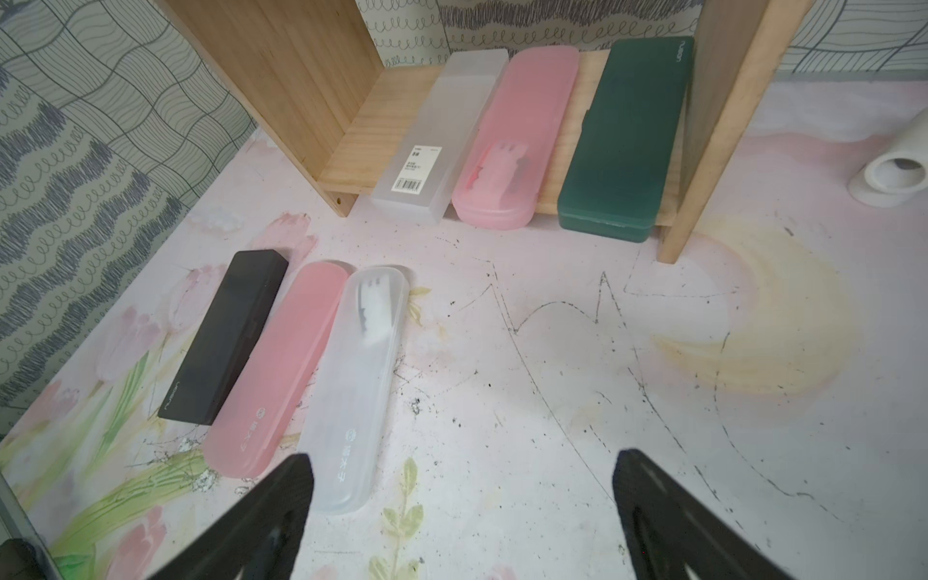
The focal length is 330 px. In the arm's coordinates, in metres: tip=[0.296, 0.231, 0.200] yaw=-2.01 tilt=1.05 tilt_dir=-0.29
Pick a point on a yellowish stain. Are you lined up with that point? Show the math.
Yellowish stain: at (790, 349)
Spot straight below the gripper: (521, 491)
Error right in the picture: about 0.211 m
Error up in the picture: about 0.086 m
Picture right, in the arm's axes = (cos(yaw), sin(yaw)) = (cos(-2.01), sin(-2.01)) = (-0.425, -0.905)
Picture up, in the arm's axes = (-sin(yaw), cos(yaw)) = (0.905, -0.425)
Move = error right * picture right + error up * picture up = 0.211 * (-0.425, -0.905) + 0.086 * (0.905, -0.425) = (-0.012, -0.228) m
Goal = tip + move = (0.296, 0.231) + (-0.012, -0.228) = (0.284, 0.003) m
Length of the move = sqrt((-0.012)^2 + (-0.228)^2) = 0.228 m
Lined up (within 0.02 m)? 0.228 >= 0.02, so no
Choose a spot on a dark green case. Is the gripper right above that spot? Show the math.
Dark green case: at (616, 174)
Spot straight below the gripper: (521, 491)
Error right in the picture: about 0.099 m
Error up in the picture: about 0.190 m
Picture right, in the arm's axes = (cos(yaw), sin(yaw)) = (cos(-2.01), sin(-2.01)) = (-0.425, -0.905)
Picture up, in the arm's axes = (-sin(yaw), cos(yaw)) = (0.905, -0.425)
Move = error right * picture right + error up * picture up = 0.099 * (-0.425, -0.905) + 0.190 * (0.905, -0.425) = (0.130, -0.170) m
Goal = tip + move = (0.296, 0.231) + (0.130, -0.170) = (0.426, 0.061) m
Length of the move = sqrt(0.130^2 + (-0.170)^2) = 0.214 m
Lined up (within 0.02 m)? 0.214 >= 0.02, so no
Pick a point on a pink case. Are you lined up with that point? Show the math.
Pink case: at (246, 431)
Spot straight below the gripper: (521, 491)
Error right in the picture: about -0.256 m
Error up in the picture: about 0.044 m
Picture right, in the arm's axes = (cos(yaw), sin(yaw)) = (cos(-2.01), sin(-2.01)) = (-0.425, -0.905)
Picture up, in the arm's axes = (-sin(yaw), cos(yaw)) = (0.905, -0.425)
Move = error right * picture right + error up * picture up = -0.256 * (-0.425, -0.905) + 0.044 * (0.905, -0.425) = (0.149, 0.213) m
Goal = tip + move = (0.296, 0.231) + (0.149, 0.213) = (0.445, 0.444) m
Length of the move = sqrt(0.149^2 + 0.213^2) = 0.260 m
Lined up (within 0.02 m)? 0.260 >= 0.02, so no
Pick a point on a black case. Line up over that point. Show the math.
Black case: at (236, 315)
Spot straight below the gripper: (521, 491)
Error right in the picture: about -0.312 m
Error up in the picture: about 0.163 m
Picture right, in the arm's axes = (cos(yaw), sin(yaw)) = (cos(-2.01), sin(-2.01)) = (-0.425, -0.905)
Picture up, in the arm's axes = (-sin(yaw), cos(yaw)) = (0.905, -0.425)
Move = error right * picture right + error up * picture up = -0.312 * (-0.425, -0.905) + 0.163 * (0.905, -0.425) = (0.280, 0.213) m
Goal = tip + move = (0.296, 0.231) + (0.280, 0.213) = (0.576, 0.444) m
Length of the move = sqrt(0.280^2 + 0.213^2) = 0.352 m
Lined up already (within 0.02 m)? 0.352 >= 0.02, so no
